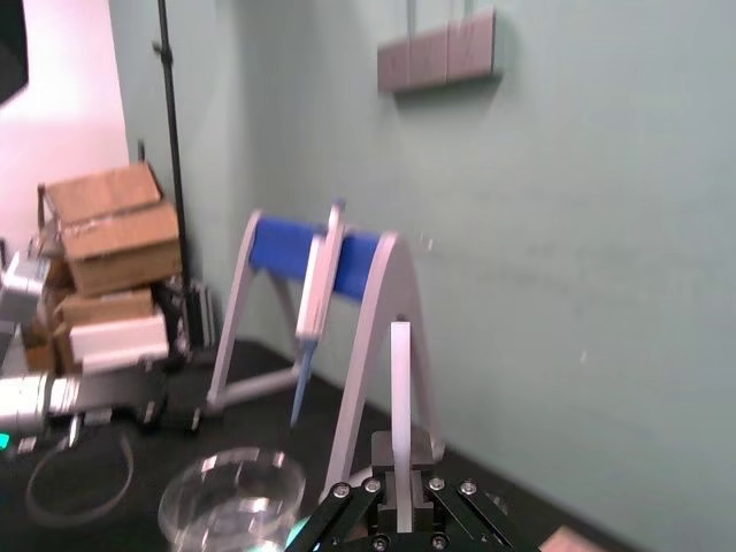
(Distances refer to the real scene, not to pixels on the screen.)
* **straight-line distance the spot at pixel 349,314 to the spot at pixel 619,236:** 638 millimeters
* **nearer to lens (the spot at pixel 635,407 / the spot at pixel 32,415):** The spot at pixel 32,415
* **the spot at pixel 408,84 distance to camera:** 818 millimeters
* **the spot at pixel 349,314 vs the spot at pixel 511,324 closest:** The spot at pixel 511,324
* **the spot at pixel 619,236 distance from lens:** 627 millimeters
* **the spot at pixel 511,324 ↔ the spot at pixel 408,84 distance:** 467 millimeters
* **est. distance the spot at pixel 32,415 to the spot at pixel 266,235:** 325 millimeters
